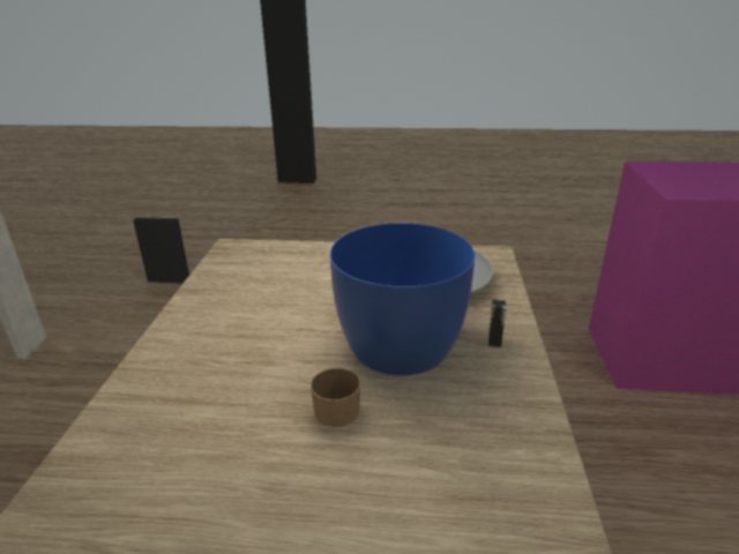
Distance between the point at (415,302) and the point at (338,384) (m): 0.19 metres
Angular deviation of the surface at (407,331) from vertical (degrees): 6°
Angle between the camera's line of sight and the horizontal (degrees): 29°
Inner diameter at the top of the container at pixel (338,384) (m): 0.08 metres
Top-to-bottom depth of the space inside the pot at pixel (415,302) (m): 0.19 metres
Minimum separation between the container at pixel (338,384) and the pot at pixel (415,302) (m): 0.06 metres
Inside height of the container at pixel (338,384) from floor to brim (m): 0.05 metres
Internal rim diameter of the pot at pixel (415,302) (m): 0.25 metres
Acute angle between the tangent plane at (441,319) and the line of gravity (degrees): 4°
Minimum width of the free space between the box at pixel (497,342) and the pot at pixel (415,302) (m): 0.05 metres
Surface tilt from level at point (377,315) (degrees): 87°
